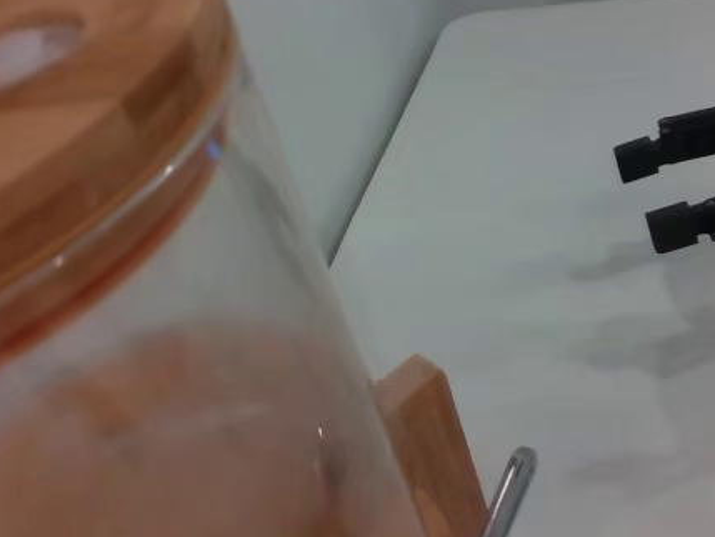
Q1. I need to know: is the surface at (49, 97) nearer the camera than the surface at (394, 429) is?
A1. Yep.

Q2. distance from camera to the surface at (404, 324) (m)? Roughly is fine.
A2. 0.54 m.

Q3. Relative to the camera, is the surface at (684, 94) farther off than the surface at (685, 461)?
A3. Yep.

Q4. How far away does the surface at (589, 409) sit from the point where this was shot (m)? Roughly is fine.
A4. 0.47 m.

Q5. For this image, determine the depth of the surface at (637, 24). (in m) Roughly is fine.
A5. 0.71 m.

